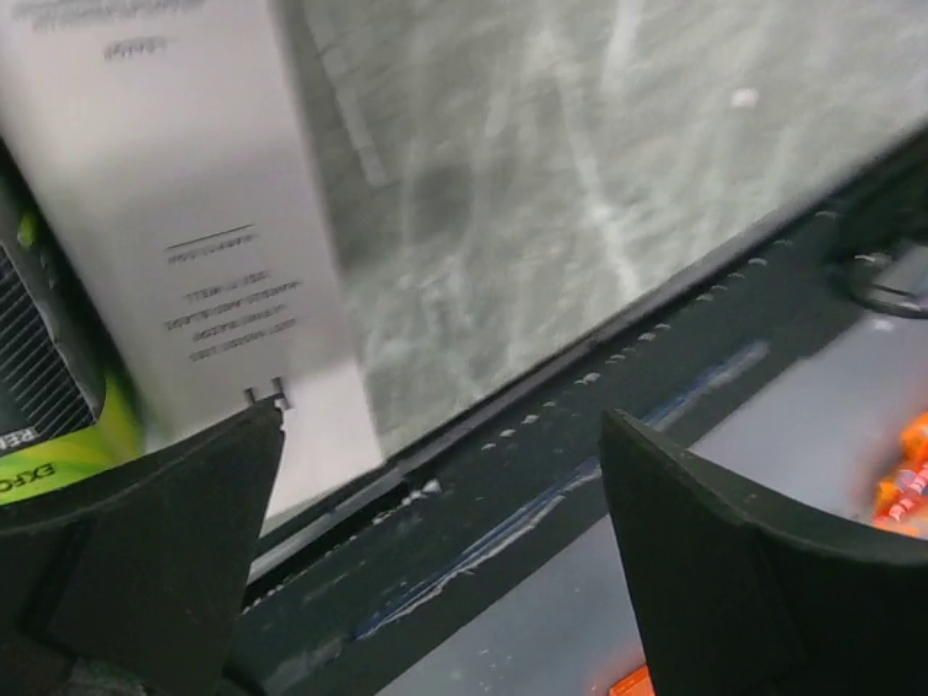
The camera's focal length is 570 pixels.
> What lateral offset do the fingertips have to make up to be aligned with the white box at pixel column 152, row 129? No need to be exact. Use a full sentence.
Laterally, the white box lies away from the gripper tips by 0.06 metres left.
> Depth to the white box, please. No need to be exact. Use a full sentence.
The white box is at a depth of 0.12 metres.
